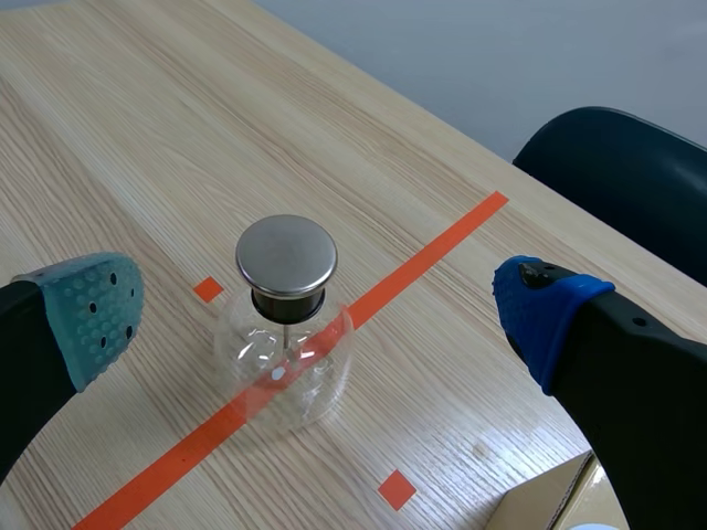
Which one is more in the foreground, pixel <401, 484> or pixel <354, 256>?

Pixel <401, 484> is nearer.

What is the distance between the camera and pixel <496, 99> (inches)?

Maybe 39.3 inches.

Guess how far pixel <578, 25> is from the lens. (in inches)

It's about 34.7 inches away.

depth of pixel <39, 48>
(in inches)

About 22.1 inches from the camera.

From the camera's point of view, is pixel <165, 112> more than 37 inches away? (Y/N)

N

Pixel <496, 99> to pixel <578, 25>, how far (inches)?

roughly 8.3 inches

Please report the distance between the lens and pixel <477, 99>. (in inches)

It's about 39.4 inches away.

